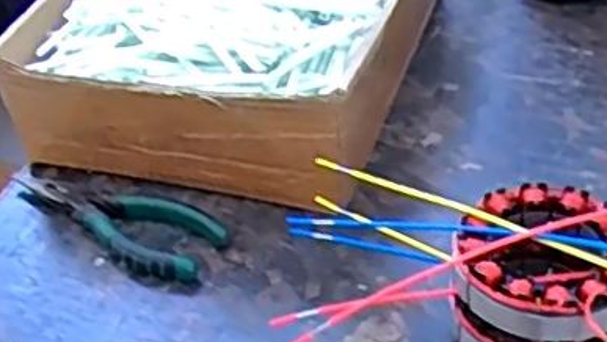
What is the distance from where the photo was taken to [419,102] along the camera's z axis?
0.640m

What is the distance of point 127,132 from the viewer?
55.8cm

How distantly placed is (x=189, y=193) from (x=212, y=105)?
0.086 m

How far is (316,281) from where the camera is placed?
51.3 cm

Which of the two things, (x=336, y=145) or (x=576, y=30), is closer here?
(x=336, y=145)

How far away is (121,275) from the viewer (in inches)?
20.55

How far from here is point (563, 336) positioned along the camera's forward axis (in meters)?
0.414

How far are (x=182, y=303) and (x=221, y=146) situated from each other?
0.095 metres

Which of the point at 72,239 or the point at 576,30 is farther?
the point at 576,30

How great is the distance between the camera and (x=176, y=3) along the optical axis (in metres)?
0.587

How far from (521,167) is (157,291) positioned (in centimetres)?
24.7

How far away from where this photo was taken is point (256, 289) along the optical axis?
0.509 meters

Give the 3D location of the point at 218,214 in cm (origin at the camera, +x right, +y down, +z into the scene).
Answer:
(-5.3, 2.7, 55.6)

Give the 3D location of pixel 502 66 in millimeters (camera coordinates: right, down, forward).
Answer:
(149, -78, 671)

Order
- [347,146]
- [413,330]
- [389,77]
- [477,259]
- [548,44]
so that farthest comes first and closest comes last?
[548,44] > [389,77] > [347,146] > [413,330] > [477,259]

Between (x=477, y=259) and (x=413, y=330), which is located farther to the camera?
(x=413, y=330)

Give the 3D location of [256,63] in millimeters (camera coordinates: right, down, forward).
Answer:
(-29, -65, 534)

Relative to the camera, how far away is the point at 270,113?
19.90 inches

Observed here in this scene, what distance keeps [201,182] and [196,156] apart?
2.7 centimetres

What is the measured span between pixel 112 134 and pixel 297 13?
14.7cm

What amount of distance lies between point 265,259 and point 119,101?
132mm

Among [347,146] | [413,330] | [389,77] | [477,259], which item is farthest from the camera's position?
[389,77]

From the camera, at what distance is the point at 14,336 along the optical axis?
494 mm
